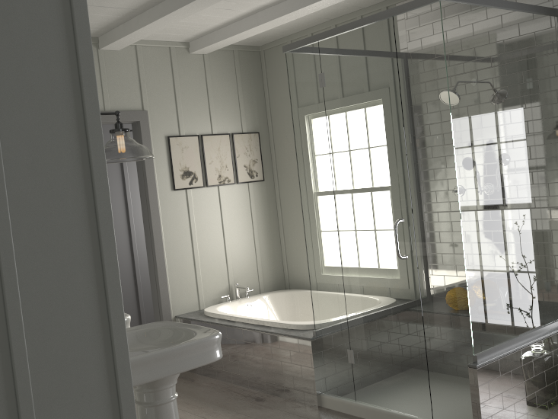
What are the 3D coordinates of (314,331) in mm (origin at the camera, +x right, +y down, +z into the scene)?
(233, 796, 4411)

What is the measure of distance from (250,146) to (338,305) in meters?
2.42

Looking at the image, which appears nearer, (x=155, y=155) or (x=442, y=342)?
(x=442, y=342)

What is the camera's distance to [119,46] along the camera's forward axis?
17.3 ft

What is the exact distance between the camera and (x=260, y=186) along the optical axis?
20.7 ft

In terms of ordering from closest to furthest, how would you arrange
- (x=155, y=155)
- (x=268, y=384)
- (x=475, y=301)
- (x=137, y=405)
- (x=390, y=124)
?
(x=137, y=405), (x=475, y=301), (x=390, y=124), (x=268, y=384), (x=155, y=155)

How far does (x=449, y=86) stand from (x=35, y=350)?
2.36 metres

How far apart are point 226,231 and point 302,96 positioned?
82.0 inches

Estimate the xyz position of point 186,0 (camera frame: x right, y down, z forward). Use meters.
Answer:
(-0.59, -1.34, 4.32)

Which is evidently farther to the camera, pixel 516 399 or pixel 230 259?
pixel 230 259

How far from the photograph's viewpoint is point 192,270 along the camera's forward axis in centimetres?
579

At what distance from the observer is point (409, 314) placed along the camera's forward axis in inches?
149

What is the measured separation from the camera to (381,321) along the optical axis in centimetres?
396

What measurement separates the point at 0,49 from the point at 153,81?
11.7 ft

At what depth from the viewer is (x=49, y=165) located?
2180 millimetres

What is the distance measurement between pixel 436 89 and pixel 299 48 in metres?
1.08

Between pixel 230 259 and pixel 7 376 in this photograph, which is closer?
pixel 7 376

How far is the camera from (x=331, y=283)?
424 cm

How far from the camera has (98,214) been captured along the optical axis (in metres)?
2.27

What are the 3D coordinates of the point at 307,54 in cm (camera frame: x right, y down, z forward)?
(18, -96, 418)

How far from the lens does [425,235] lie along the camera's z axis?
3.65 m

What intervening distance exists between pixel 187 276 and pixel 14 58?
3.79 meters

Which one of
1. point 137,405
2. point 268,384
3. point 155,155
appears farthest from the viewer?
point 155,155
